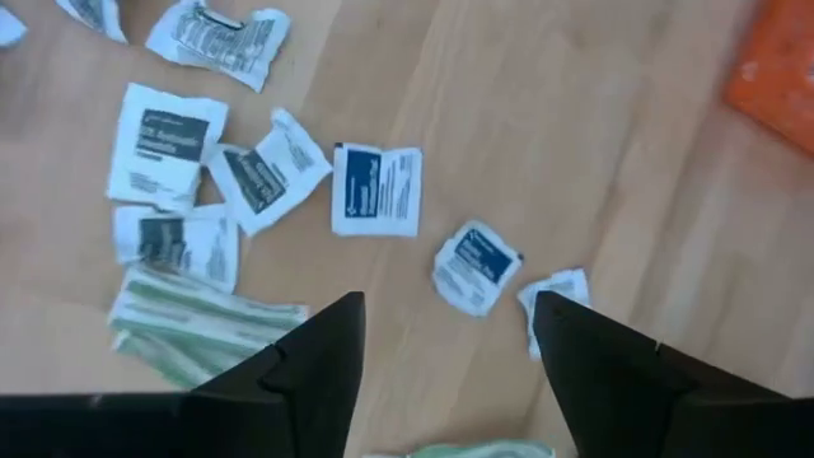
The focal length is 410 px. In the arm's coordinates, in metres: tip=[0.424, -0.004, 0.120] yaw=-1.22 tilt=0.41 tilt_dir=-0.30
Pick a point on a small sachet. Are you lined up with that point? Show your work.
Small sachet: at (475, 266)
Going straight down, the gripper lands at: (373, 262)
Error right in the image ~ 0.058 m
Error up in the image ~ -0.004 m
Image right, in the arm's axes = (cos(yaw), sin(yaw)) = (cos(-1.22), sin(-1.22)) = (0.344, -0.939)
Image up, in the arm's axes = (-sin(yaw), cos(yaw)) = (0.939, 0.344)
Move = error right * image right + error up * image up = 0.058 * (0.344, -0.939) + (-0.004) * (0.939, 0.344) = (0.016, -0.056) m
New position = tip + move = (0.424, -0.004) + (0.016, -0.056) = (0.440, -0.060) m
Length of the move = sqrt(0.016**2 + (-0.056)**2) = 0.058 m
Lined up (within 0.02 m)? 0.058 >= 0.02, so no
